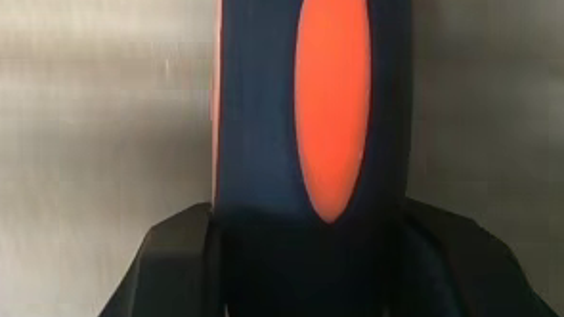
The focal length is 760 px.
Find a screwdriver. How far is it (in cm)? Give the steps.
Position in the image: (308, 172)
Edge pixels: (216, 222), (396, 222)
Size in the image = 396 - 216 = 180 px
Actual size ≈ 2.1 cm
Depth = focal length · actual size / size in the image = 760 · 2.1 / 180 = 8.9 cm
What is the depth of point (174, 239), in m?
0.083
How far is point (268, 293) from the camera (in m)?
0.087
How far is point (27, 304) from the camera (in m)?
0.107
